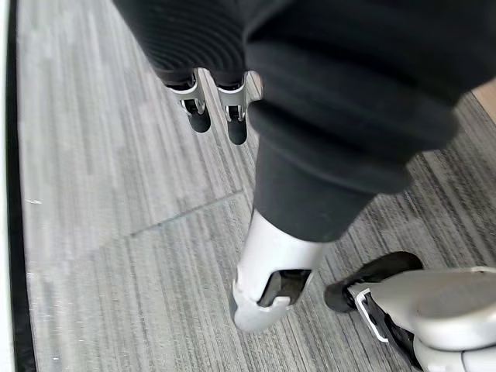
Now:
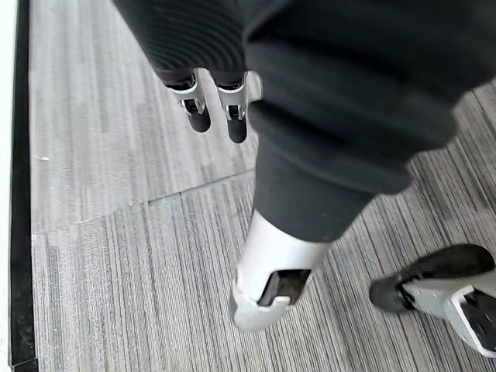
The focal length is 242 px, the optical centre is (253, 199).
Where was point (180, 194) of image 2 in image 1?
[159, 225]
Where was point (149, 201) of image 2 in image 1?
[132, 234]
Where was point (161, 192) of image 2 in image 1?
[142, 225]
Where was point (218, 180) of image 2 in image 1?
[192, 210]
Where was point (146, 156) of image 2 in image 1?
[128, 194]
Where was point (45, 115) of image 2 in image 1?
[35, 162]
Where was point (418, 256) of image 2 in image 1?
[362, 262]
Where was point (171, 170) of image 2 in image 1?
[151, 204]
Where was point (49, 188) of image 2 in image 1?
[42, 229]
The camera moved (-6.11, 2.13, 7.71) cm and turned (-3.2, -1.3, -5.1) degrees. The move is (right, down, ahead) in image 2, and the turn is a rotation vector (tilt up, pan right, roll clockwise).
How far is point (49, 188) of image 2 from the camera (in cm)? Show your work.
In image 1: (42, 229)
Lens distortion: small
Without the rotation = (42, 229) rotated by (3.2, 1.3, 5.1) degrees = (51, 197)
Parallax in y = 197 - 188 = 9 px, too small to triangulate
Estimated depth ≈ 61.8 cm
